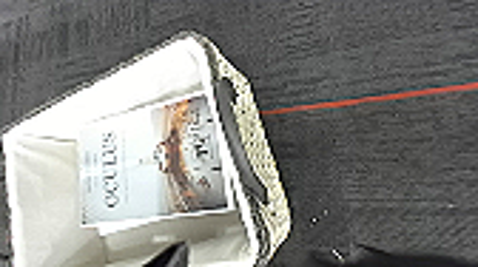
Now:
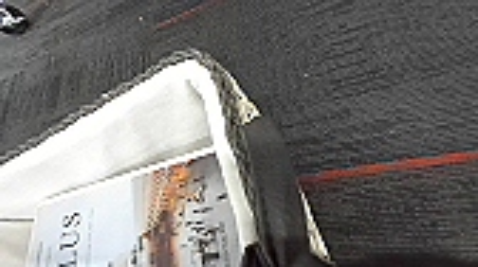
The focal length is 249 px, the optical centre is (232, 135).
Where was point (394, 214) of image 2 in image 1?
[313, 135]
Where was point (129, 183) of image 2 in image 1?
[148, 113]
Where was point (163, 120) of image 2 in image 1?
[172, 72]
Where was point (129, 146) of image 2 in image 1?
[148, 88]
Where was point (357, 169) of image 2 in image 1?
[297, 108]
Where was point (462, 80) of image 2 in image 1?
[370, 51]
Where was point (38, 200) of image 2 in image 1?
[79, 125]
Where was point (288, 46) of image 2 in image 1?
[261, 16]
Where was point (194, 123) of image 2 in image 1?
[192, 74]
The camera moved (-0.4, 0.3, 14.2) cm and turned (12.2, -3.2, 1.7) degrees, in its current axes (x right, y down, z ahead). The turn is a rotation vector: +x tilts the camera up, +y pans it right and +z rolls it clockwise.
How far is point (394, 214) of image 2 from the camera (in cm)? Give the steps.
Match in image 1: (313, 135)
Lens distortion: small
With the camera's turn undone = (313, 135) rotated by (-12.2, 3.2, -1.7) degrees = (332, 187)
Shift in x = 332 − 394 = -62 px
Pixels from centre = 332 − 232 = 100 px
Depth = (focal length × move right − pixels from centre × move ahead) / shift = (249 × (-0.4) − 100 × 14.2) / (-62) = (-99.6 − 1420) / (-62) = -1519.6 / (-62) = 24.5 cm
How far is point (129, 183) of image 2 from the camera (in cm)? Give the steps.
Match in image 1: (148, 113)
Lens distortion: small
With the camera's turn undone = (148, 113) rotated by (-12.2, 3.2, -1.7) degrees = (163, 168)
Shift in x = 163 − 129 = 34 px
Pixels from centre = 163 − 232 = -69 px
Depth = (focal length × move right − pixels from centre × move ahead) / shift = (249 × (-0.4) − (-69) × 14.2) / 34 = (-99.6 − (-979.8)) / 34 = 880.2 / 34 = 25.9 cm
